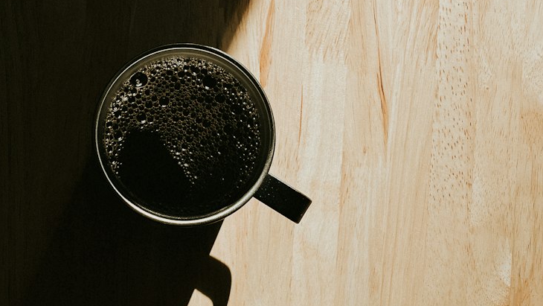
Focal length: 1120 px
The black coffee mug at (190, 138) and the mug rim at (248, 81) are 3.9 centimeters apart.
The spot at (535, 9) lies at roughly 59.7 centimeters from the camera.
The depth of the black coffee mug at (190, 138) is 53.0 centimeters.
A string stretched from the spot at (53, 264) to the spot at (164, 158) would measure 8.6 centimeters.
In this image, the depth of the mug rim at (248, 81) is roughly 53.0 centimeters.
